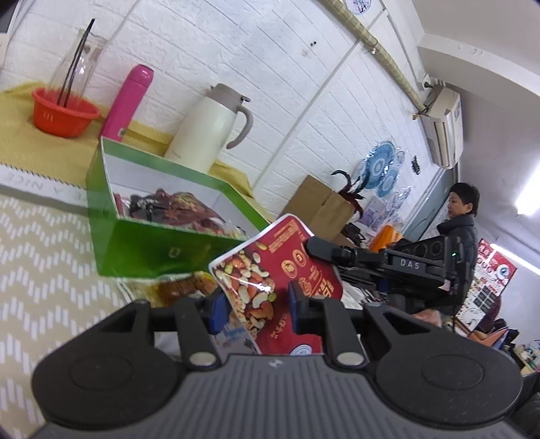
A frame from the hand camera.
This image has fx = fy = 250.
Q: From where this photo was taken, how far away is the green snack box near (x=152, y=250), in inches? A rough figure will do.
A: 9 inches
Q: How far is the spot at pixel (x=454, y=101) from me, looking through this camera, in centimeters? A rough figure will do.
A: 113 centimeters
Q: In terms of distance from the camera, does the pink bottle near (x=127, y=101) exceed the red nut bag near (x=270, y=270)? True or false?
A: True
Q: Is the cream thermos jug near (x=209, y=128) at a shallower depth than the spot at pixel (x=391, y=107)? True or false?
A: True
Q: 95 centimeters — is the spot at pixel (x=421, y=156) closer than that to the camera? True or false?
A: False
